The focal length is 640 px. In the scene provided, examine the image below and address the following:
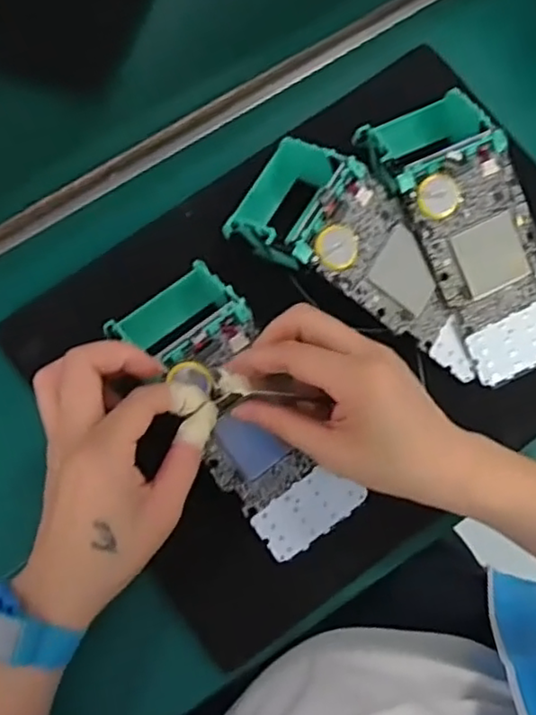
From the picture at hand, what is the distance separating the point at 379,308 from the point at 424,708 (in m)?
0.236

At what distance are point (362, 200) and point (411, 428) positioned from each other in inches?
5.66

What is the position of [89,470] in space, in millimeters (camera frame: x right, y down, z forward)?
(-81, 52, 282)

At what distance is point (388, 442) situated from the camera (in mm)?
305

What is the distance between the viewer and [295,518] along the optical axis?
35.6 centimetres

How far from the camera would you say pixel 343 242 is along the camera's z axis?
373 mm

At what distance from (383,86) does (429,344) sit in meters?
0.201

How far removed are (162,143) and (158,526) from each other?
26.6cm

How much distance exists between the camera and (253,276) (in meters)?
0.441

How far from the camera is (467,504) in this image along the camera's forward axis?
316 mm

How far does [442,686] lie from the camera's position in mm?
387

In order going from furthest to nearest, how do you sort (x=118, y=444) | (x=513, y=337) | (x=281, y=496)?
(x=513, y=337), (x=281, y=496), (x=118, y=444)

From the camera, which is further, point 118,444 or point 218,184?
point 218,184

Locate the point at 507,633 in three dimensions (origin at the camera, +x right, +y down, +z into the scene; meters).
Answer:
(0.161, 0.187, 0.427)

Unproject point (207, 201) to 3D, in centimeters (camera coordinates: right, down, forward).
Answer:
(-4.0, -9.9, 41.7)

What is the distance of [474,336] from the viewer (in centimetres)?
39.1

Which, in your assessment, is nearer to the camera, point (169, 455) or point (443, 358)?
point (169, 455)

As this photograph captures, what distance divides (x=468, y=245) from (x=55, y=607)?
0.300 meters

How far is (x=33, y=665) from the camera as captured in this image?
27.3 centimetres

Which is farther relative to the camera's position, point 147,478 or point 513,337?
point 513,337

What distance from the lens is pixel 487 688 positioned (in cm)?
38.0

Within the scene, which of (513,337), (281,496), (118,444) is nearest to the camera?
(118,444)

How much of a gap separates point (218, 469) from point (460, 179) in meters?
0.219
